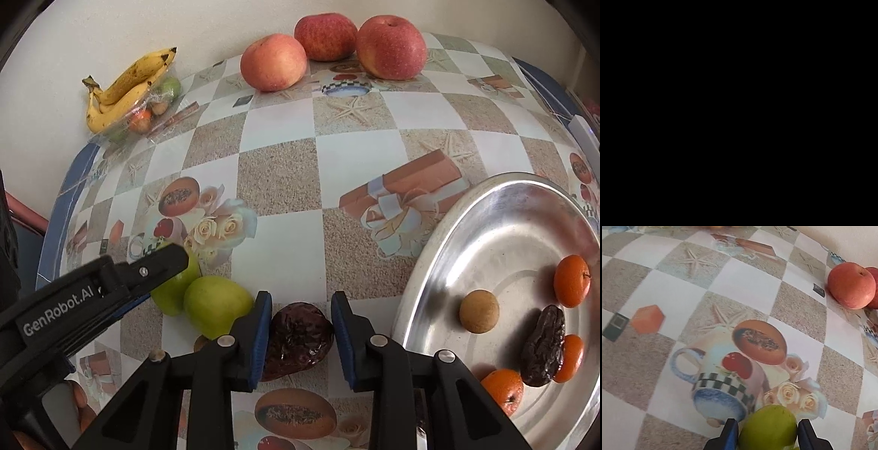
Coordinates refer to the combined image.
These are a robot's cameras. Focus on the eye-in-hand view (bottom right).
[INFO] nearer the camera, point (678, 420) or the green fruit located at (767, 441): The green fruit located at (767, 441).
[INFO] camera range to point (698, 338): 152 mm.
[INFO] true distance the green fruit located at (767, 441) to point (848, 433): 118 mm.
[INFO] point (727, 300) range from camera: 176 mm.
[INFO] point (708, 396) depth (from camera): 133 mm.
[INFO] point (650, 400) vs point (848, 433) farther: Point (848, 433).
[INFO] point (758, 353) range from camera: 160 mm.
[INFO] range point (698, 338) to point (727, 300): 49 mm.
